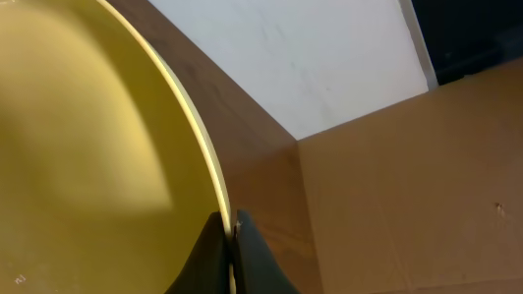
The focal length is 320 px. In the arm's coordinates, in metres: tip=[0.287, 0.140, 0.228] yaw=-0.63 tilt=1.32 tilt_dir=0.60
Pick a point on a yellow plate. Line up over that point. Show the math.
Yellow plate: at (37, 140)
Where the gripper would land: (70, 279)
Gap right in the picture ≈ -0.038 m
Gap up in the picture ≈ 0.043 m
Picture right, in the arm's axes = (cos(yaw), sin(yaw)) = (cos(-0.63), sin(-0.63)) = (0.808, -0.589)
Picture up, in the arm's axes = (-sin(yaw), cos(yaw)) = (0.589, 0.808)
Move = gap right × picture right + gap up × picture up = -0.038 × (0.808, -0.589) + 0.043 × (0.589, 0.808) = (-0.005, 0.057) m
New position = tip + move = (0.287, 0.140) + (-0.005, 0.057) = (0.282, 0.197) m
Length of the move = √((-0.005)² + 0.057²) = 0.057 m
Lined up before the move (within 0.02 m)? 0.057 ≥ 0.02, so no
